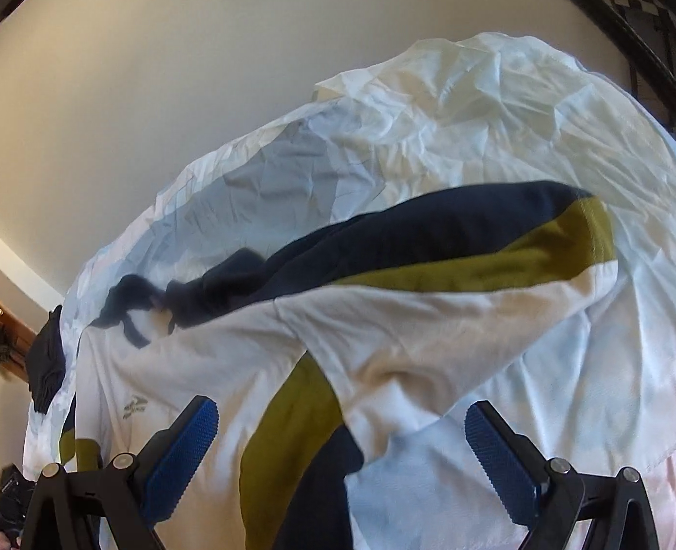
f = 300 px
**Question:** How far apart, point to point, are the surface at 545,94 and the surface at 558,132? (in cm)
**Answer:** 5.2 cm

**Question:** Is the surface at 545,94 nearer to the camera than the surface at 92,235, or the other way round?
**Answer:** the surface at 545,94

**Question:** how far away is the surface at 272,204 from the camera in this shot
(in cm)
**Answer:** 32.3 cm

**Question:** Let me know the depth of the surface at 558,132. (in cm)
**Answer:** 19.5 cm

**Question:** Which lies at the greater depth: the surface at 178,83 or the surface at 490,164?
**Answer:** the surface at 178,83

**Question:** How distant is the surface at 490,164 from the surface at 92,235? (in cm)
**Answer:** 116.9 cm

**Question:** Less than 6 cm from the camera: is that where the surface at 464,445 is? (Y/N)
**Answer:** N

**Question:** Distance, the surface at 464,445 to the surface at 272,204? (in cm)
**Answer:** 29.2 cm

